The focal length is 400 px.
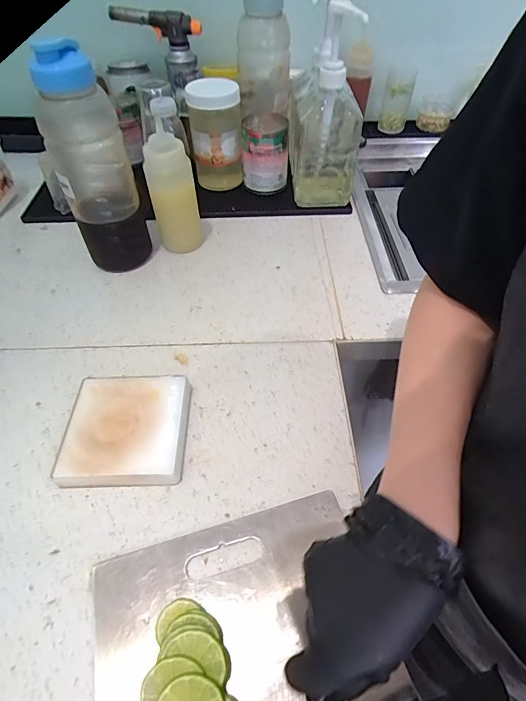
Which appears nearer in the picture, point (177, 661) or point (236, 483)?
point (177, 661)

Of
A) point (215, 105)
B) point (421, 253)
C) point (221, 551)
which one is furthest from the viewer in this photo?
point (215, 105)

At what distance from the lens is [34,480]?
0.403 m

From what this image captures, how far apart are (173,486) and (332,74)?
0.603m

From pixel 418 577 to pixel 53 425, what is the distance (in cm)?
39.1

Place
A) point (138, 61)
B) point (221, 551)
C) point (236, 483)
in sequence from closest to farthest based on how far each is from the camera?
point (221, 551) → point (236, 483) → point (138, 61)

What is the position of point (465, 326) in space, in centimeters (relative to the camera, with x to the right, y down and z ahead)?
(15.1, -1.8, 29.4)

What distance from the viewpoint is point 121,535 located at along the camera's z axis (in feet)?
1.212

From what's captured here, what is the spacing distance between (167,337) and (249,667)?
360mm

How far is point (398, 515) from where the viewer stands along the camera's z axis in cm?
25.4

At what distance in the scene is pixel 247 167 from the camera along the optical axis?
70.2 centimetres

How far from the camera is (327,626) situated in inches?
9.48

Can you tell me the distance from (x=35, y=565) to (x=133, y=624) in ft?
0.350

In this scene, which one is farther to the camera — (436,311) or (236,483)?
(236,483)

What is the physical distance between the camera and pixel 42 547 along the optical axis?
1.192ft

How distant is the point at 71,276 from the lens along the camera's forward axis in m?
0.596

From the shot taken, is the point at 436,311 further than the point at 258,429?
No

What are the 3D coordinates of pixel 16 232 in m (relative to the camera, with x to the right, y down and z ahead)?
(-0.414, -0.198, 0.665)

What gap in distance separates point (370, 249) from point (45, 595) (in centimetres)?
59.6

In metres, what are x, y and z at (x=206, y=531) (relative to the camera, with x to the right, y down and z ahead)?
(-0.052, 0.168, 0.369)

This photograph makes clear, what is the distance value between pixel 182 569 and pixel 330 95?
0.657 m

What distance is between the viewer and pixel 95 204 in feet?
1.686

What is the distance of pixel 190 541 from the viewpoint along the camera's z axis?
14.28 inches
